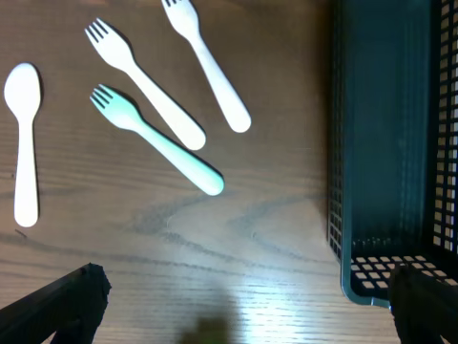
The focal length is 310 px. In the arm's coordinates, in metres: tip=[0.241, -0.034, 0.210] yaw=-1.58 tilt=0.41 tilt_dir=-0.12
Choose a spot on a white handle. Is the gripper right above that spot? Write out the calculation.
White handle: at (186, 128)
Spot straight below the gripper: (233, 194)
Gap right in the image ≈ -0.047 m
Gap up in the image ≈ 0.066 m
Image right, in the arm's axes = (cos(yaw), sin(yaw)) = (cos(-1.58), sin(-1.58)) = (-0.009, -1.000)
Image up, in the arm's axes = (-sin(yaw), cos(yaw)) = (1.000, -0.009)
Move = gap right × image right + gap up × image up = -0.047 × (-0.009, -1.000) + 0.066 × (1.000, -0.009) = (0.066, 0.046) m
Target = tip + move = (0.241, -0.034) + (0.066, 0.046) = (0.307, 0.012) m
Distance to move = √(0.066² + 0.046²) = 0.080 m
Lined up (within 0.02 m)? 0.080 ≥ 0.02, so no
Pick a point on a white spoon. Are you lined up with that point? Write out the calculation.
White spoon: at (23, 86)
Spot straight below the gripper: (233, 194)
Gap right in the image ≈ -0.205 m
Gap up in the image ≈ 0.105 m
Image right, in the arm's axes = (cos(yaw), sin(yaw)) = (cos(-1.58), sin(-1.58)) = (-0.009, -1.000)
Image up, in the arm's axes = (-sin(yaw), cos(yaw)) = (1.000, -0.009)
Move = gap right × image right + gap up × image up = -0.205 × (-0.009, -1.000) + 0.105 × (1.000, -0.009) = (0.107, 0.204) m
Target = tip + move = (0.241, -0.034) + (0.107, 0.204) = (0.348, 0.170) m
Distance to move = √(0.107² + 0.204²) = 0.230 m
Lined up (within 0.02 m)? 0.230 ≥ 0.02, so no
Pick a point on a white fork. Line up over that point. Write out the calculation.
White fork: at (110, 44)
Spot straight below the gripper: (233, 194)
Gap right in the image ≈ -0.119 m
Gap up in the image ≈ 0.145 m
Image right, in the arm's axes = (cos(yaw), sin(yaw)) = (cos(-1.58), sin(-1.58)) = (-0.009, -1.000)
Image up, in the arm's axes = (-sin(yaw), cos(yaw)) = (1.000, -0.009)
Move = gap right × image right + gap up × image up = -0.119 × (-0.009, -1.000) + 0.145 × (1.000, -0.009) = (0.146, 0.118) m
Target = tip + move = (0.241, -0.034) + (0.146, 0.118) = (0.387, 0.084) m
Distance to move = √(0.146² + 0.118²) = 0.188 m
Lined up before moving (within 0.02 m)? 0.188 ≥ 0.02, so no
